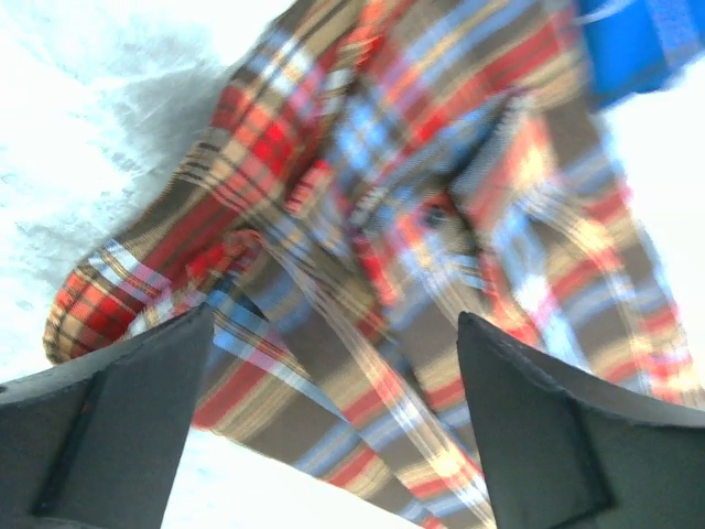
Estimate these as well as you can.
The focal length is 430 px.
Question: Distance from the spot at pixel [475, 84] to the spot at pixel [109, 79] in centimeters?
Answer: Approximately 15.4 centimetres

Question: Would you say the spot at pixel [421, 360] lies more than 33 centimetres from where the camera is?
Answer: No

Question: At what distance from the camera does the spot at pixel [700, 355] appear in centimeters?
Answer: Approximately 40.5 centimetres

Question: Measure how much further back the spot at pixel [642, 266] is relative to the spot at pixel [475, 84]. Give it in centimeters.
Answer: Approximately 10.6 centimetres

